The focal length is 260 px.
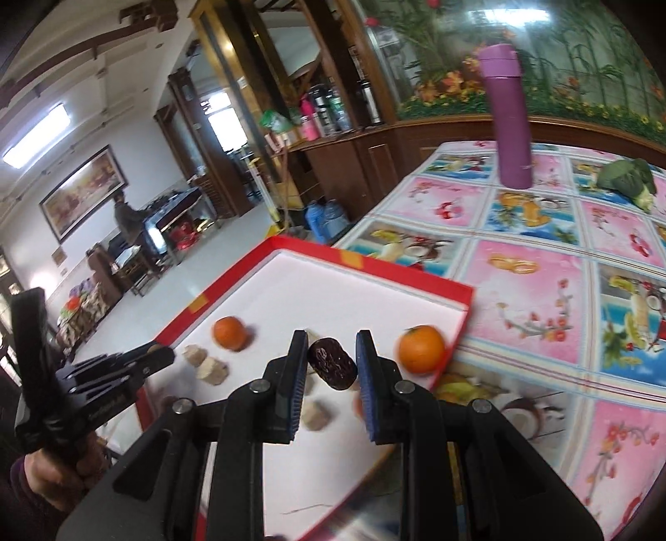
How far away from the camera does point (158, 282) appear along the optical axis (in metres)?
2.87

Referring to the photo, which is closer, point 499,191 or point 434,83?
point 499,191

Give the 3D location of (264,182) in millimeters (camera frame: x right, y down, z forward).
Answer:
(-608, -866, 2235)

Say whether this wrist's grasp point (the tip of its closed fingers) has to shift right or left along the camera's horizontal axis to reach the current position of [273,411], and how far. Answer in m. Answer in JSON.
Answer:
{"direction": "left", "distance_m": 0.019}

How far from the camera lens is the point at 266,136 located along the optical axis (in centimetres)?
176.5

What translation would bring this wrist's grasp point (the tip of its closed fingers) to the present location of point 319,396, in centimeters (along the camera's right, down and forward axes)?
(-0.9, 5.3, 4.4)

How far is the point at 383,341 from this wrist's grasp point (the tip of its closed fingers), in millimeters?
79

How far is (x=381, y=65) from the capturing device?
41.11 inches

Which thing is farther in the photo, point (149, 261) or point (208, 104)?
point (208, 104)

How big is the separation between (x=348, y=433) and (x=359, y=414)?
15mm

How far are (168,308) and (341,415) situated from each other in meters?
2.61

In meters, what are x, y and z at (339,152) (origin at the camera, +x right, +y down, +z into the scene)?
(0.056, -0.735, 1.413)

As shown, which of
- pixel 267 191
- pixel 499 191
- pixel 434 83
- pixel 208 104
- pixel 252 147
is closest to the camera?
pixel 499 191

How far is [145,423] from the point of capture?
16.3cm

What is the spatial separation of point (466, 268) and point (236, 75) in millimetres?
2255

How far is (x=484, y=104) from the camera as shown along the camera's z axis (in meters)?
0.86

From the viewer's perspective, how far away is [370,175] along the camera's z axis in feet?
4.72

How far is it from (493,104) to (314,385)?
1.362 feet

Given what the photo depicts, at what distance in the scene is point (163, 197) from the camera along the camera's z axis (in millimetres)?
3567

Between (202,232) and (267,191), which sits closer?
(267,191)

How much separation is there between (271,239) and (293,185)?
1.86 metres

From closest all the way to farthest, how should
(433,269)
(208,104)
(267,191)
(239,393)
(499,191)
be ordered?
(239,393) → (433,269) → (499,191) → (267,191) → (208,104)

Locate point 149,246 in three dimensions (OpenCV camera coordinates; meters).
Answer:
(-2.502, -0.396, 2.901)

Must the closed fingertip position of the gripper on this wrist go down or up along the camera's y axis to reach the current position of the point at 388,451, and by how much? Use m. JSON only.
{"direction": "down", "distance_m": 0.060}

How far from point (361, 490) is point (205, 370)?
163mm

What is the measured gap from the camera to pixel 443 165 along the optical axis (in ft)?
1.44

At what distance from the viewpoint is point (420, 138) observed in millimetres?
1174
